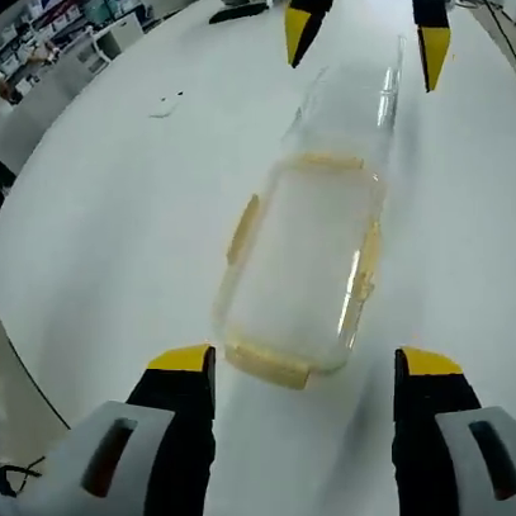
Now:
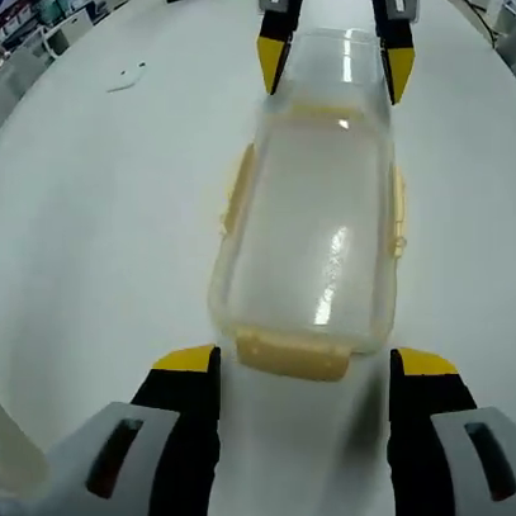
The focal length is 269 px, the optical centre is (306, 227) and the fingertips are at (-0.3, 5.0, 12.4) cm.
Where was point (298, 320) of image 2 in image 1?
[276, 338]
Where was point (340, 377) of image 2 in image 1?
[302, 388]
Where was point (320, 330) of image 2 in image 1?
[290, 348]
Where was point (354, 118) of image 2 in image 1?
[355, 168]
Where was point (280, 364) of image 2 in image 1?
[260, 372]
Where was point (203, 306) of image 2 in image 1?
[207, 317]
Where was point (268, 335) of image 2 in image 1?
[249, 348]
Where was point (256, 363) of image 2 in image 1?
[243, 368]
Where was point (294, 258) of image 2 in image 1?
[283, 287]
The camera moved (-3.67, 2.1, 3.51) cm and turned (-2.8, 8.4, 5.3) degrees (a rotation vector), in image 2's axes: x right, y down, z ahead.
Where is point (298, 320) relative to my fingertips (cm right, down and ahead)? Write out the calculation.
Match in image 1: (276, 338)
Lens distortion: small
Without the rotation = (276, 338) rotated by (2.8, -8.4, -5.3) degrees = (246, 330)
Parallax in x = 246 - 298 = -52 px
Pixels from centre = 246 - 306 = -60 px
Depth = (focal length × move right - pixels from centre × move ahead) / parallax = (269 × (-3.67) - (-60) × 3.51) / (-52) = (-987.23 - (-210.6)) / (-52) = -776.63 / (-52) = 14.9 cm
Right of the camera ≈ -0.4 cm
Down from the camera ≈ 5.4 cm
From the fingertips = (right, down, depth) - fingertips = (-0.4, 5.4, 14.9) - (-0.3, 5.0, 12.4) = (-0.1, 0.4, 2.5) cm
Would closing now pinch that exact spot? no
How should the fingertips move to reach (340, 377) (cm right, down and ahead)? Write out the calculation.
Match in image 1: (302, 388)
Lens distortion: large, but it mostly cancels out here
Without the rotation = (302, 388) rotated by (2.8, -8.4, -5.3) degrees = (277, 373)
Parallax in x = 277 - 340 = -63 px
Pixels from centre = 277 - 306 = -29 px
Depth = (focal length × move right - pixels from centre × move ahead) / parallax = (269 × (-3.67) - (-29) × 3.51) / (-63) = (-987.23 - (-101.79)) / (-63) = -885.44 / (-63) = 14.1 cm
Right of the camera ≈ 2.0 cm
Down from the camera ≈ 8.9 cm
From the fingertips = (right, down, depth) - fingertips = (2.0, 8.9, 14.1) - (-0.3, 5.0, 12.4) = (2.3, 3.9, 1.7) cm
Would closing now pinch that exact spot? no
